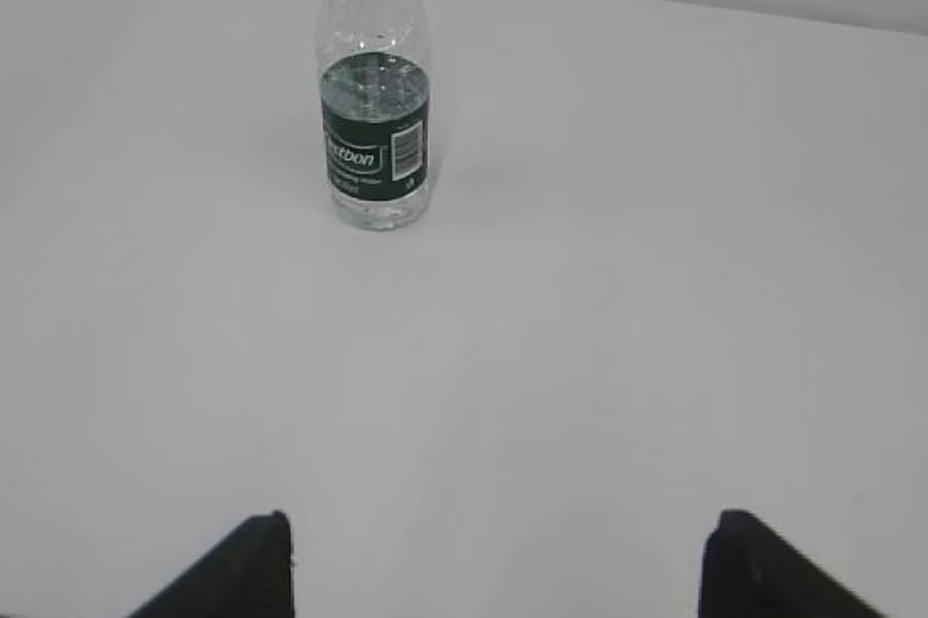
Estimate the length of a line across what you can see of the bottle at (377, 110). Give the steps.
Real size: about 5.5 cm
Edges: (323, 110), (428, 110)
Apparent size = 428 - 323 = 105 px
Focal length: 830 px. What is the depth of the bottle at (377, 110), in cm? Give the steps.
Depth = focal length * real size / apparent size = 830 * 5.5 / 105 = 43.5 cm
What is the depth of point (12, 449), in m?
0.38
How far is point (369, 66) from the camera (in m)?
0.41
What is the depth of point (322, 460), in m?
0.39
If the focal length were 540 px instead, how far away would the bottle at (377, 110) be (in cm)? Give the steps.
Depth = focal length * real size / apparent size = 540 * 5.5 / 105 = 28.3 cm
